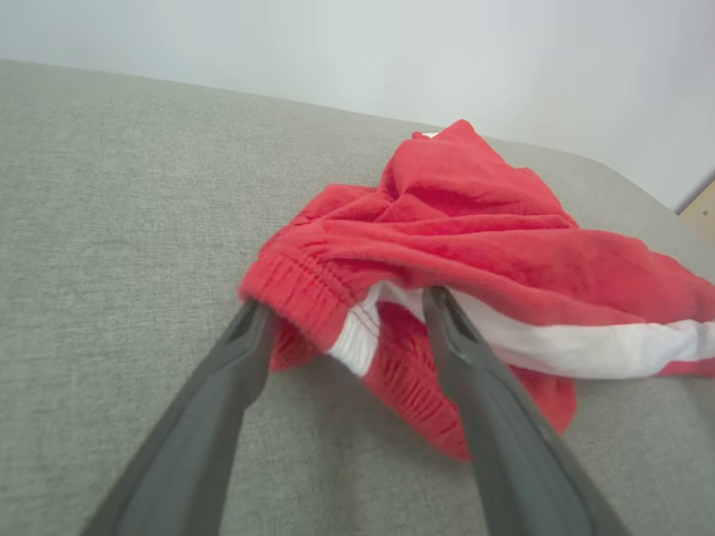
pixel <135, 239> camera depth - 0.159 m
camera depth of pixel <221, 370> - 0.075 m
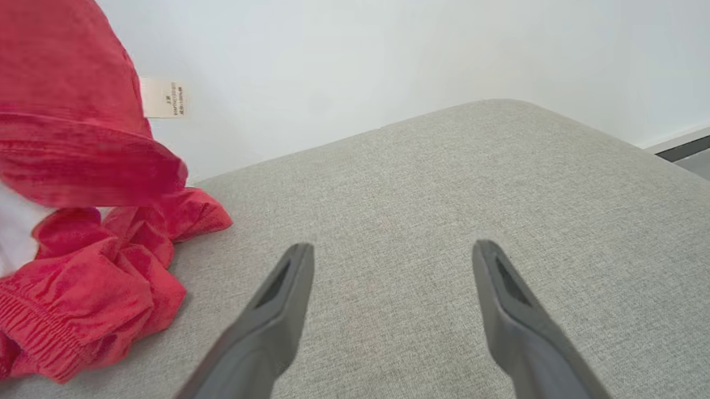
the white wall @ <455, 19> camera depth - 0.630 m
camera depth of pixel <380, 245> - 0.268 m
